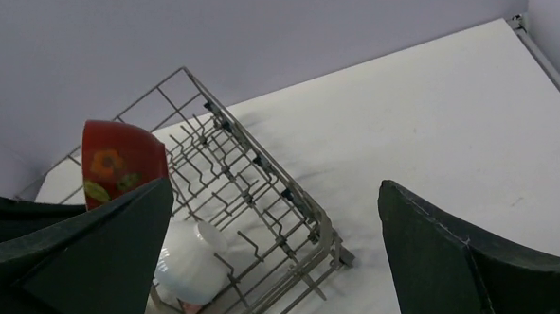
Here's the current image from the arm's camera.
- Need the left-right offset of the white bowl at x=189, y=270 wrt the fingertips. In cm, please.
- left 11.3cm
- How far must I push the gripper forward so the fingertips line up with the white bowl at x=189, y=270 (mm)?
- approximately 86mm
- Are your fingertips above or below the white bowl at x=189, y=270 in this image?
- above
